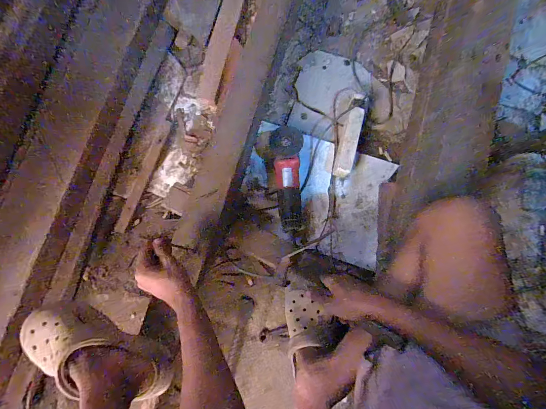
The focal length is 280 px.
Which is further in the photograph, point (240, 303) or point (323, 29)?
point (323, 29)

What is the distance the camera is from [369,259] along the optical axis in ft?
2.429

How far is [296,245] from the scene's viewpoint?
721mm

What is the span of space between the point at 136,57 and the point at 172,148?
0.279 metres

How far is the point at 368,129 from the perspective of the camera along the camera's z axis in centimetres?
83.9

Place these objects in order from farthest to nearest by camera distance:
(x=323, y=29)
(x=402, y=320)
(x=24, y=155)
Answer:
(x=323, y=29) > (x=24, y=155) > (x=402, y=320)

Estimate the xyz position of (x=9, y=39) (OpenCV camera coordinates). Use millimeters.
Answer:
(-581, -364, 619)

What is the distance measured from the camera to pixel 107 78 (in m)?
0.769

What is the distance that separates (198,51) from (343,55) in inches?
17.86

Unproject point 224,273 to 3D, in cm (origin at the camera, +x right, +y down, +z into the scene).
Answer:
(-12.6, 18.0, 73.3)

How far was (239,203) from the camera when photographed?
775 mm

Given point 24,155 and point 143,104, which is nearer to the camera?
point 24,155

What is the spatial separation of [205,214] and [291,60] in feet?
1.761

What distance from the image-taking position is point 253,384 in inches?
26.52

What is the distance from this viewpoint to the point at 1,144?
61.3 centimetres

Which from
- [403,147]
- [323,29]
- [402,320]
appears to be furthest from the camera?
[323,29]

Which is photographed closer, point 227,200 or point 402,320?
point 402,320

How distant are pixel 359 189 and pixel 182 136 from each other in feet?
1.743

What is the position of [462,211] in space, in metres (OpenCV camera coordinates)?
(0.288, 0.011, 0.428)

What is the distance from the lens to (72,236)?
683 mm

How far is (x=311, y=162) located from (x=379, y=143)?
223mm

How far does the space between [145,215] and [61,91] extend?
1.201 feet

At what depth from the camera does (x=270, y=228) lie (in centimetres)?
74.7
